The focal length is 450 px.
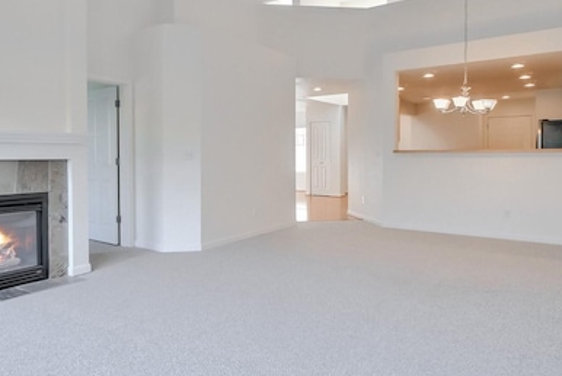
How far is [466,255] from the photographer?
5.48 m

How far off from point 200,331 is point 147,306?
65cm

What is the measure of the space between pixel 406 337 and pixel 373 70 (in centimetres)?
561

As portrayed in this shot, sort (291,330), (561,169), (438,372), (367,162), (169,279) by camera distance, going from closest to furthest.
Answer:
1. (438,372)
2. (291,330)
3. (169,279)
4. (561,169)
5. (367,162)

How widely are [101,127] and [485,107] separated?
5078 mm

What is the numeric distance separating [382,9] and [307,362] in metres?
6.58

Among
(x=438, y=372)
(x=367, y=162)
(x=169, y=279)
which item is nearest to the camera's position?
(x=438, y=372)

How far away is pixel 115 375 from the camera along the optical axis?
234cm

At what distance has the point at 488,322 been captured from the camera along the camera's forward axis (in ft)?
10.9

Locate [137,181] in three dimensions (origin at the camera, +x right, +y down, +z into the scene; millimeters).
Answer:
(-1813, -86, 5495)

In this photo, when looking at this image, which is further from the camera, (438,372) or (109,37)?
(109,37)

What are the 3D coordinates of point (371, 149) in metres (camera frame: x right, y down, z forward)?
(1.52, -0.68, 7.88)

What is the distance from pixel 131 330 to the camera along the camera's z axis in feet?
9.69

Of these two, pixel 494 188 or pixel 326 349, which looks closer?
pixel 326 349

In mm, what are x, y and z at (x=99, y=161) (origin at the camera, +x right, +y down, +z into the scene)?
(-2368, -352, 5621)

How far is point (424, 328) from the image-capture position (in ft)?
10.4

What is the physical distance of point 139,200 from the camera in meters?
5.53

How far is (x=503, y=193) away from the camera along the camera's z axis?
6.69m

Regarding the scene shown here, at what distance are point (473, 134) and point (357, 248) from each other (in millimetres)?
7579

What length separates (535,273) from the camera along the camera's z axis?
4.75 m

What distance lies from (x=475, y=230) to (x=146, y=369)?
18.7 feet

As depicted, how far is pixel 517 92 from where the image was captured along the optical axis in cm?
994

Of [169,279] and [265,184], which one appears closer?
[169,279]
